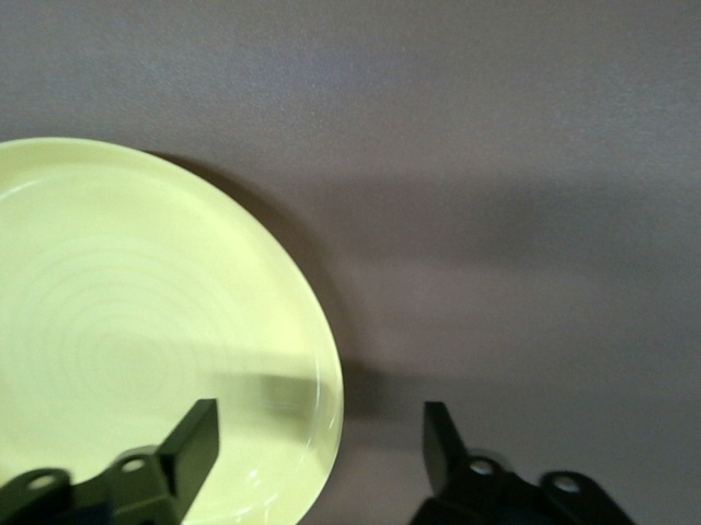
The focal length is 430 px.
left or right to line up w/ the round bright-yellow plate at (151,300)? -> left
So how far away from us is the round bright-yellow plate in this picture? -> 6.4 in
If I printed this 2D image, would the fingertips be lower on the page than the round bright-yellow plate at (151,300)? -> yes
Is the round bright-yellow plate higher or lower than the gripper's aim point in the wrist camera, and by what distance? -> 1.8 in up
